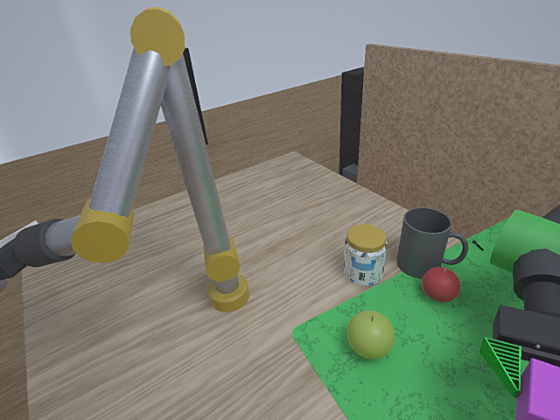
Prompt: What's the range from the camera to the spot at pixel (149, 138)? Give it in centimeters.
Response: Approx. 40.0 centimeters.

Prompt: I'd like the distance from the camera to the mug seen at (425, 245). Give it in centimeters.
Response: Approx. 61.6 centimeters.

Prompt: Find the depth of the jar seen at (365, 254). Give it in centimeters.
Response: Approx. 61.4 centimeters.

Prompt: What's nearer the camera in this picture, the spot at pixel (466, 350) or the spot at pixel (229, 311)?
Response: The spot at pixel (466, 350).

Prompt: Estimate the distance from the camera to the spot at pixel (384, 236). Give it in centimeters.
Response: Approx. 62.5 centimeters.

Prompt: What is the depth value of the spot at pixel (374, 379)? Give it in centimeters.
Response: Approx. 50.6 centimeters.

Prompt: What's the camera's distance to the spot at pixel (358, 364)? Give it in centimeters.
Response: Approx. 52.7 centimeters.

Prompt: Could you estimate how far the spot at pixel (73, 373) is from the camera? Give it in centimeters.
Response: Approx. 55.2 centimeters.

